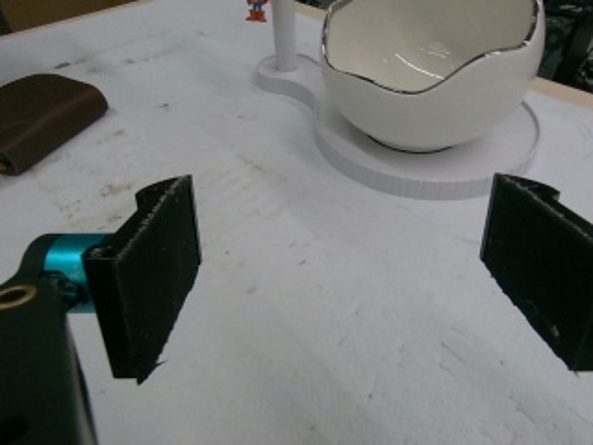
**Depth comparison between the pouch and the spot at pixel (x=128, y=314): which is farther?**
the pouch

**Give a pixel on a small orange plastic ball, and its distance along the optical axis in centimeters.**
not in view

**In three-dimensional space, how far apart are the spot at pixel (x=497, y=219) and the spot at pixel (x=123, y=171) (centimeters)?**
about 26.3 cm

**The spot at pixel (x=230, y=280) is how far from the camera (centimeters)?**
about 21.7 cm

